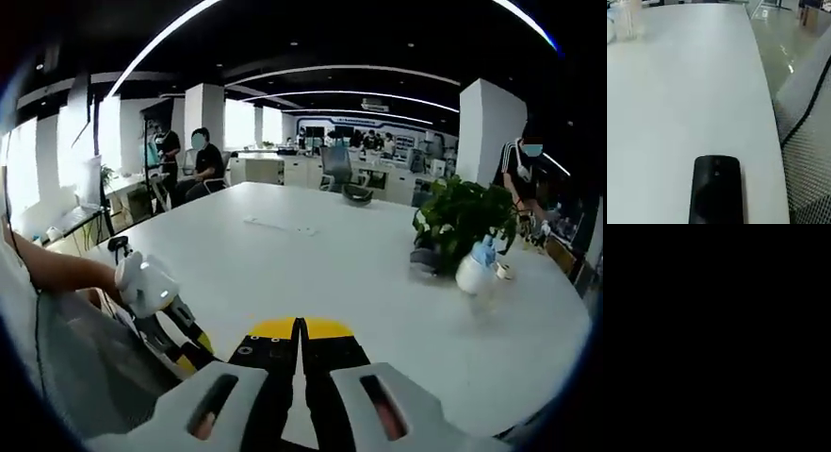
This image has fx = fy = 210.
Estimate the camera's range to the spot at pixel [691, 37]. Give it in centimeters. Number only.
46.9
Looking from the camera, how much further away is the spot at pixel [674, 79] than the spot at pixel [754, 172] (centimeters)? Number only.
11.7
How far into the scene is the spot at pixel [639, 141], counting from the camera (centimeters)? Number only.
18.4
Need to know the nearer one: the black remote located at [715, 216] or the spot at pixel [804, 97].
black remote located at [715, 216]
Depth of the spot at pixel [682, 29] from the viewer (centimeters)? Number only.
55.8
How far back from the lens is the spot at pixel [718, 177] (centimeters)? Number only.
13.2
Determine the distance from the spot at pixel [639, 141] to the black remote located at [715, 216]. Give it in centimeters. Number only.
11.1
